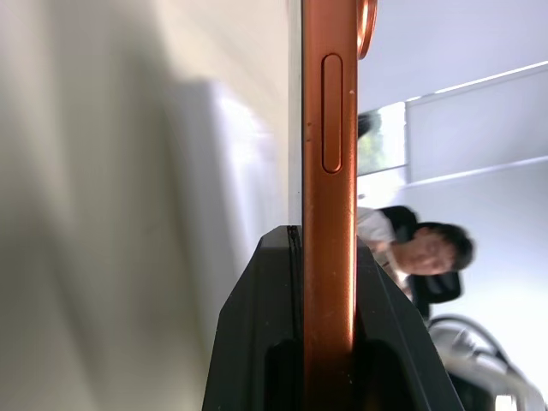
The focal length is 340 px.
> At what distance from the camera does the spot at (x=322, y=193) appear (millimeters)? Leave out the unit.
59
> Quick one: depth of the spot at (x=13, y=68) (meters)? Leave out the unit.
0.095
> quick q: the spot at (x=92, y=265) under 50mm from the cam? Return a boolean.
false
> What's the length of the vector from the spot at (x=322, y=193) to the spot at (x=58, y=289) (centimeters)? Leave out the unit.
8.4
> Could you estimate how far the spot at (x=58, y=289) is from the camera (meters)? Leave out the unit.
0.096
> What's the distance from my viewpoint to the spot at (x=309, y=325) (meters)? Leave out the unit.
0.059
